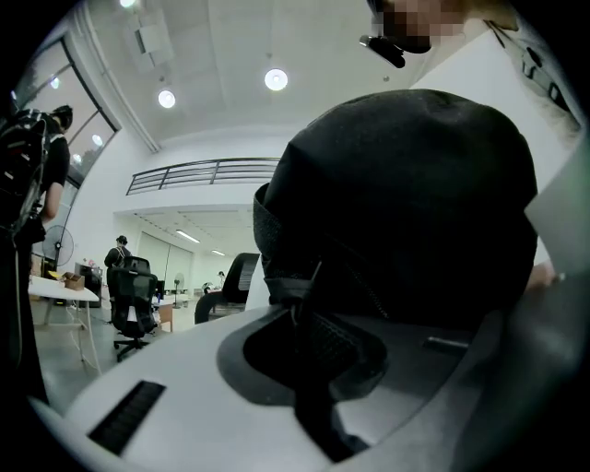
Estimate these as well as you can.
From the camera's point of view, which is nearer: pixel 168,205 or pixel 304,107? Answer in a sentence. -> Pretty sure it's pixel 168,205.
Which is closer: pixel 256,130, pixel 224,300? Answer in a sentence. -> Pixel 224,300 sits closer.
Checking: how far is pixel 233,154 from my camera right now? Answer in a sentence. -> The depth is 2.97 m.
How much distance separates the camera from pixel 234,208? Tell me briefly. -> Close to 2.56 m.
camera to pixel 213,138 distance pls
Tell me briefly. -> About 3.12 m from the camera.
How far would I have to move to get from pixel 213,138 to pixel 233,154 in a straight line? Tell me briefly. -> Somewhere around 1.10 m.
